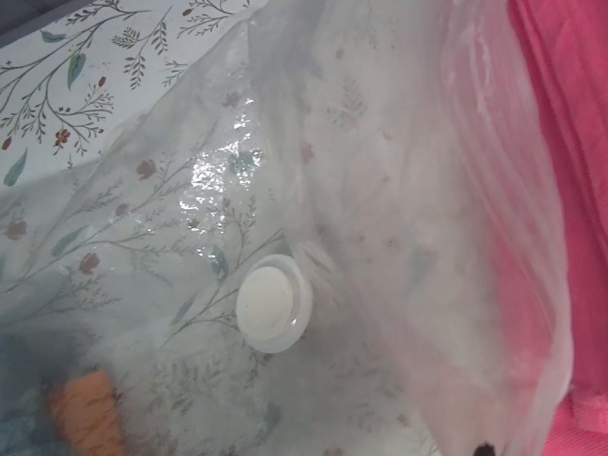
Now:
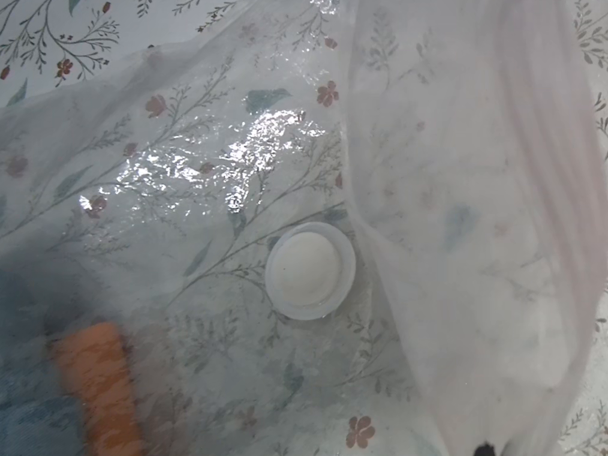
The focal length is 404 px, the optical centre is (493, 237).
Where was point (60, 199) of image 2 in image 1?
[56, 258]
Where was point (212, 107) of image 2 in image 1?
[198, 169]
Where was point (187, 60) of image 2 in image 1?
[176, 126]
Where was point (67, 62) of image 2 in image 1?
[65, 132]
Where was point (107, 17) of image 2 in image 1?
[102, 90]
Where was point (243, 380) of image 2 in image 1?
[225, 420]
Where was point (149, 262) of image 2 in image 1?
[138, 313]
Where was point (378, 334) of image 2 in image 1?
[349, 370]
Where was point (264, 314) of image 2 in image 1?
[246, 356]
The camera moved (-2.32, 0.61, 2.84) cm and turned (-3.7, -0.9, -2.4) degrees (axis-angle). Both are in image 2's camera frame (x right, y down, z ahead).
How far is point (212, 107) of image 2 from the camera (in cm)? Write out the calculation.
Same point in image 1: (198, 169)
Lens distortion: small, but non-square pixels can throw off triangulation
Depth by eye ≈ 27.7 cm
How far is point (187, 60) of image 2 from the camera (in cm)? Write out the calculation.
Same point in image 1: (176, 126)
Lens distortion: small, but non-square pixels can throw off triangulation
Depth by eye ≈ 28.7 cm
